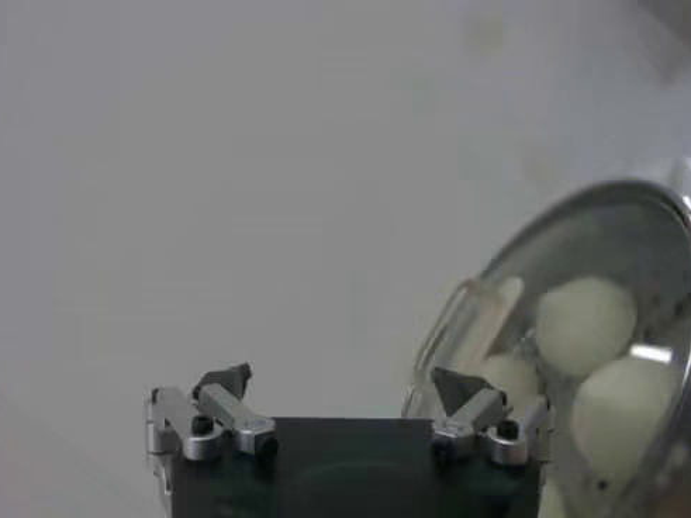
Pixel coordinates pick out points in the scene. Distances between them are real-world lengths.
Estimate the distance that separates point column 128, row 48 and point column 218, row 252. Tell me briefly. Around 12 inches.
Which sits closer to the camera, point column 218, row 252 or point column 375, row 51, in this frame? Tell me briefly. Going with point column 218, row 252.
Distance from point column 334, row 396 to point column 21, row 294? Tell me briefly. About 16 inches, straight-line.
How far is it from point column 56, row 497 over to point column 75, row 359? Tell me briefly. Estimated: 6 inches.
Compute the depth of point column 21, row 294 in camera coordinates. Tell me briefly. Approximately 22 inches.
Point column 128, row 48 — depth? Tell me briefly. Roughly 25 inches from the viewpoint.
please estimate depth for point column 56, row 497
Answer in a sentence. That's 21 inches.
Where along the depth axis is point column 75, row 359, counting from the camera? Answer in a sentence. It's roughly 22 inches from the lens.
